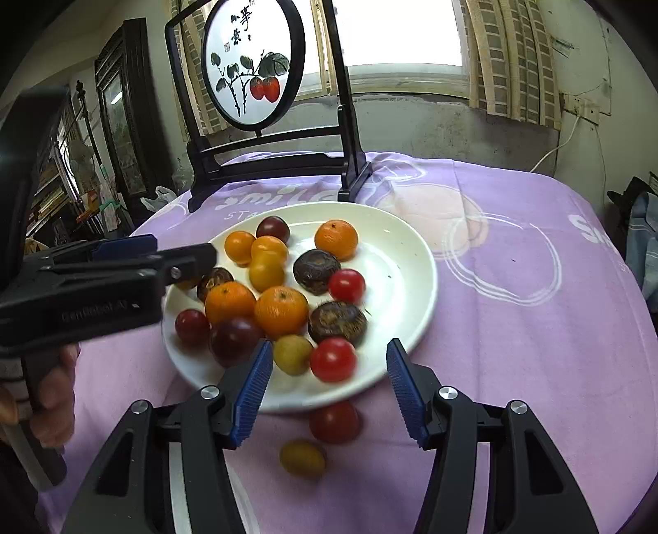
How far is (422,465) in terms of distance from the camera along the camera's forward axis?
119 millimetres

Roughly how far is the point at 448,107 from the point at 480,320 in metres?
0.897

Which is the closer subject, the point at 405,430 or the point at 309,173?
the point at 405,430

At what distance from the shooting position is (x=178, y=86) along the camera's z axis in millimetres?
336

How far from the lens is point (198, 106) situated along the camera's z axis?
822 mm

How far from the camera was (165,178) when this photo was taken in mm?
1271

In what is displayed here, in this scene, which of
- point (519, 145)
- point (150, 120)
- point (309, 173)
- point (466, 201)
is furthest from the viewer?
point (150, 120)

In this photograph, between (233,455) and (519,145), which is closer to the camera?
(233,455)

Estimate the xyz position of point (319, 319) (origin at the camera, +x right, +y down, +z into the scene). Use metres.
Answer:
(-0.008, 0.028, 0.180)

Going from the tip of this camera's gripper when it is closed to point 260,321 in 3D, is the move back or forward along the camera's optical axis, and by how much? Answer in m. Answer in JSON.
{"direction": "forward", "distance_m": 0.059}

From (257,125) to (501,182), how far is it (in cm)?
43.3

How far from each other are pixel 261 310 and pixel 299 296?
0.104 ft

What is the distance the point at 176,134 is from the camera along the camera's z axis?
1147 millimetres

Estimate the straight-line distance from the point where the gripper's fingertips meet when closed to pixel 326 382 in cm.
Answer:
3.9

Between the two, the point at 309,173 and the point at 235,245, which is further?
the point at 309,173

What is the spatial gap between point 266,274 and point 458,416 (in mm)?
190

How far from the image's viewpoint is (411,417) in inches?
3.08

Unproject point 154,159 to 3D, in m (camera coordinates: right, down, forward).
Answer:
(-1.074, -0.739, 1.146)

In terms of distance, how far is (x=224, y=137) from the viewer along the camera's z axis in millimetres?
1098

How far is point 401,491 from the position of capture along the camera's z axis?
10.9 centimetres

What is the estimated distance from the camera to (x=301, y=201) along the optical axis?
38.0 centimetres

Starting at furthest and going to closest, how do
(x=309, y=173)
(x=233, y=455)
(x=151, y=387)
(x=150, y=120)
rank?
(x=150, y=120)
(x=309, y=173)
(x=151, y=387)
(x=233, y=455)

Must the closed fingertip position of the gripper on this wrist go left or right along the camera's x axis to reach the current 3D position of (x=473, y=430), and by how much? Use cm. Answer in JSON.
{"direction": "right", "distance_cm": 4.1}

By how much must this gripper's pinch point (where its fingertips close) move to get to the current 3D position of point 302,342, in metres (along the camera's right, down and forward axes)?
(-0.020, 0.007, 0.041)

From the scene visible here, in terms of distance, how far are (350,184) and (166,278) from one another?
0.314m

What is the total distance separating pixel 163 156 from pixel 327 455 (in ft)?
5.725

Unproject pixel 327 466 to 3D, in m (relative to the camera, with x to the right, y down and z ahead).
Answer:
(-0.002, 0.118, 0.129)
